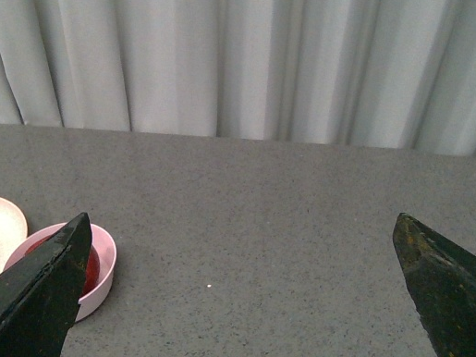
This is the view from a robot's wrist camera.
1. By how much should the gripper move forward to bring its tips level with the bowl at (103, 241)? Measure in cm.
about 23.9 cm
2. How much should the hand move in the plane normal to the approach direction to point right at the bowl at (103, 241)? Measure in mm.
left: 129 mm and down: 253 mm
